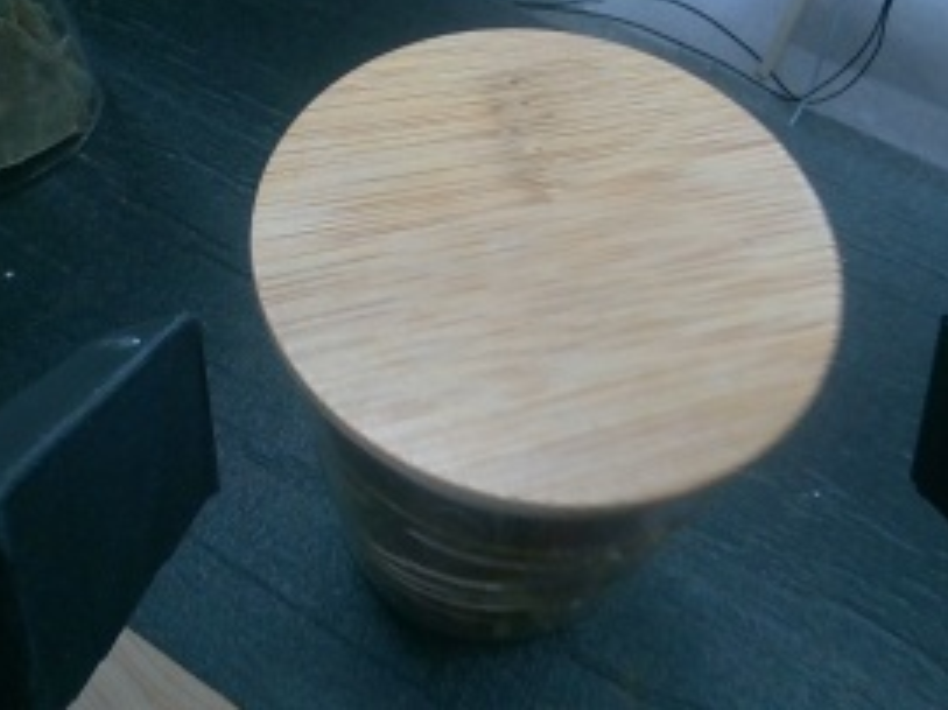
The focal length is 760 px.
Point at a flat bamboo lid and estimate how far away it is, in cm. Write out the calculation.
Position in the image: (547, 327)
Edge pixels: (257, 269), (837, 269)
Apparent size = 837 - 257 = 580 px
Actual size: about 6.0 cm
Depth = focal length * actual size / apparent size = 760 * 6.0 / 580 = 7.9 cm
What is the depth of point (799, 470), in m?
0.156
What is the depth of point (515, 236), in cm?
7.9
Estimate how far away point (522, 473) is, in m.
0.065
